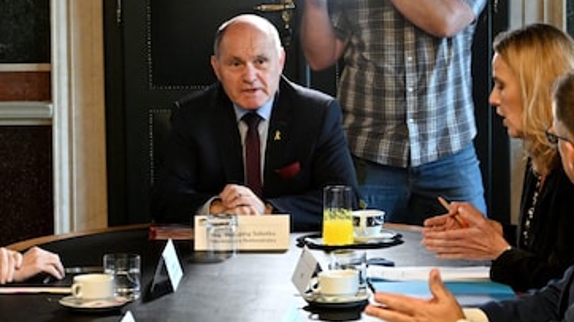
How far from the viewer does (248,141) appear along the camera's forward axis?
17.1 ft

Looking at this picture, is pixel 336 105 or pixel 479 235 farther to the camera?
pixel 336 105

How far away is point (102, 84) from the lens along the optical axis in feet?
23.0

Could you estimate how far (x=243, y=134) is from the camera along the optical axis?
5.22 metres

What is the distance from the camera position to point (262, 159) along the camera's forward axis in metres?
5.22

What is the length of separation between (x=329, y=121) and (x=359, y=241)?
2.57ft

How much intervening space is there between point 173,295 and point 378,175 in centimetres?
254

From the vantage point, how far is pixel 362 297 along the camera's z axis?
3.52 m

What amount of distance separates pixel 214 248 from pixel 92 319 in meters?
1.08

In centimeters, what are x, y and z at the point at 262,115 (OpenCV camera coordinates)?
(-8, -15, 521)

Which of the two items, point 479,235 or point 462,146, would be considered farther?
point 462,146

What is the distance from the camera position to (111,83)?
698cm

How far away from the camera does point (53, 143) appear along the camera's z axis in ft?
23.0

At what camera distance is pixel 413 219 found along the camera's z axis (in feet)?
19.8

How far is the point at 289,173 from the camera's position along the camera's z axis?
521 cm

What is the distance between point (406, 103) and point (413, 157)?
22 cm

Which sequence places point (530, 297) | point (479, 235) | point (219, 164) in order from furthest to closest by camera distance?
point (219, 164) → point (479, 235) → point (530, 297)

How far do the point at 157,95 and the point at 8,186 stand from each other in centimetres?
80

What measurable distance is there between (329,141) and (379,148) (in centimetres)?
92

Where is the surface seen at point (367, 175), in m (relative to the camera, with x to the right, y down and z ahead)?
(0.31, 0.06, 6.10)

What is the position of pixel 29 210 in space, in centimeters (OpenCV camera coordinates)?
(-116, 22, 708)

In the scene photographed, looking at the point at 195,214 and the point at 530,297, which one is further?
the point at 195,214

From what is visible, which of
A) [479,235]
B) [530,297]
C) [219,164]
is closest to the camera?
[530,297]
